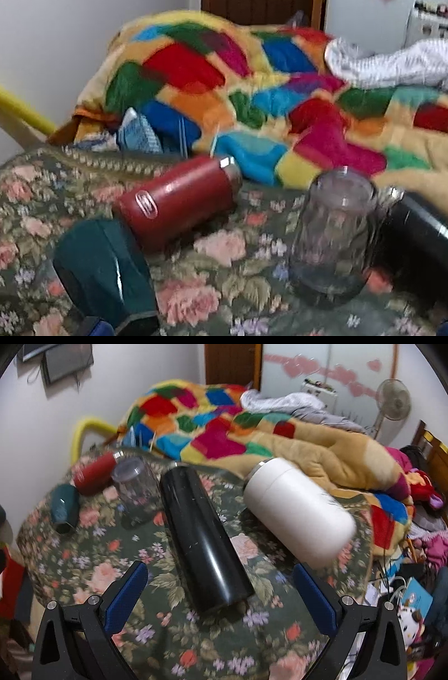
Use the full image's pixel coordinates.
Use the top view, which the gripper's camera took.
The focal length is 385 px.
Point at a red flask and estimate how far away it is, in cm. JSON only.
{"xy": [175, 201], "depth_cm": 33.7}
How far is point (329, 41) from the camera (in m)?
1.07
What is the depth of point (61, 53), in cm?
139.1
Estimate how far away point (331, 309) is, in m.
0.31
